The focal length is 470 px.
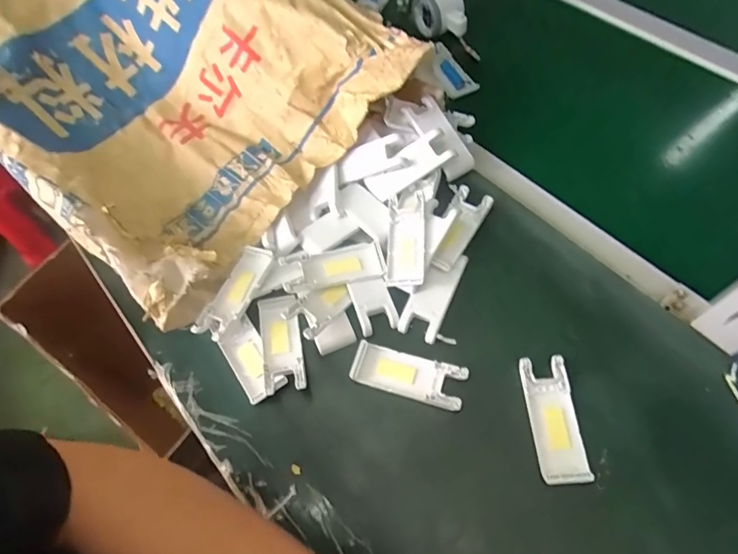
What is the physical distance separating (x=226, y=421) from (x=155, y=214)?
0.244 m

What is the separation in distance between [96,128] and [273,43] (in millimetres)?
245

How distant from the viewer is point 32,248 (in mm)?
1370

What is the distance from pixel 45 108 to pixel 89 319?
71.2 cm

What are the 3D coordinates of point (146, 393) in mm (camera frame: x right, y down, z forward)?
(-591, 310, 1242)

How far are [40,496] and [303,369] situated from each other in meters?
0.220

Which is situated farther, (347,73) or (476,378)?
(347,73)

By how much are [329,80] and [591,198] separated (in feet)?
2.045

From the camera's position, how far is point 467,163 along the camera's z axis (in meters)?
0.541

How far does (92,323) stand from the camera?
1.130 metres

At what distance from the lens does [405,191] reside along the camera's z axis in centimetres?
53.2

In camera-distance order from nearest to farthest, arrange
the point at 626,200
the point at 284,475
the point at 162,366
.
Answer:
the point at 284,475 < the point at 162,366 < the point at 626,200

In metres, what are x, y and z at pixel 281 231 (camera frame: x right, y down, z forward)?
(-0.096, -0.050, 0.512)

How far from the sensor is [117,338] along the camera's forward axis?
3.815 feet

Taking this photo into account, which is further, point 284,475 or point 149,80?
point 149,80

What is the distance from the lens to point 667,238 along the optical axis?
0.929 m

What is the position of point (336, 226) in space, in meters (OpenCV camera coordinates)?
(-0.036, -0.056, 0.516)

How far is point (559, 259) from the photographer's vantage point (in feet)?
1.615

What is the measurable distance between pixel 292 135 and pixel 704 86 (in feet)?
2.235

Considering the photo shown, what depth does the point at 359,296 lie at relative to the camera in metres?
0.474

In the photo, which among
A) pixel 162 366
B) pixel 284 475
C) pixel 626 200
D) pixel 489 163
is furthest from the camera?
pixel 626 200

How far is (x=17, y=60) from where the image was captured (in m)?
0.552
